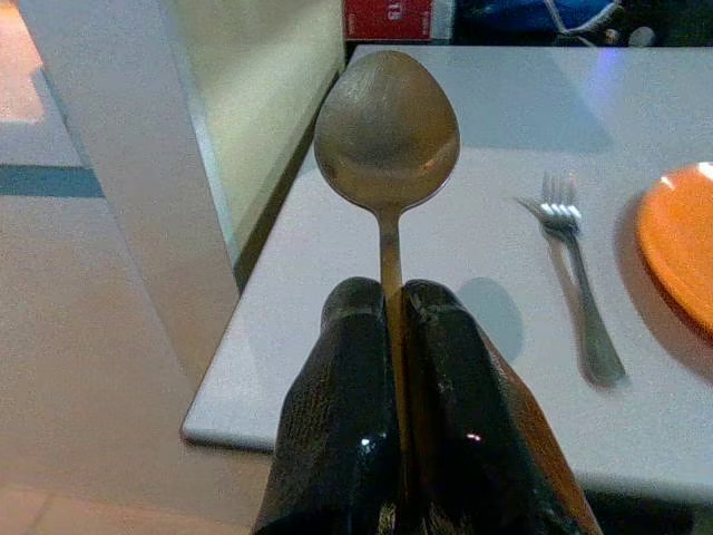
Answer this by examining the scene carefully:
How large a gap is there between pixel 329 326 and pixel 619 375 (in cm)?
20.1

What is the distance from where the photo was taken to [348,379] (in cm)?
6.4

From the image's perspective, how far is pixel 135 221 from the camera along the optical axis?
0.341 metres

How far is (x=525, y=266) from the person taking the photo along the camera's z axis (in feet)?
0.934

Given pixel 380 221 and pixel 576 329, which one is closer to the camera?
pixel 380 221

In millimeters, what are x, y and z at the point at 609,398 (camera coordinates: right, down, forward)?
(119, 63, 213)

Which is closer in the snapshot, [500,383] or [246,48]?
[500,383]

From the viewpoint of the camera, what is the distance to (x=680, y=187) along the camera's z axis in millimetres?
315

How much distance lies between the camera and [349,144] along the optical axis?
0.421 ft

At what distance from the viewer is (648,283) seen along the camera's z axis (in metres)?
0.268

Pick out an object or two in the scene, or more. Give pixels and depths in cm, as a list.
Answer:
- fork (582, 279): 27.2 cm
- spoon (386, 128): 12.7 cm
- grey desk (468, 240): 30.9 cm

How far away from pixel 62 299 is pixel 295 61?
339 mm

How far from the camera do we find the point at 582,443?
0.199 metres

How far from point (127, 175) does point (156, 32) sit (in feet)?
0.348

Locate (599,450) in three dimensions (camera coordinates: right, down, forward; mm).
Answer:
(105, 81, 195)

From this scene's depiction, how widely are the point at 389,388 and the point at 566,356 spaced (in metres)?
0.200

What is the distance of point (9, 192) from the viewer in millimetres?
349

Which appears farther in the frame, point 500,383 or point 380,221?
point 380,221
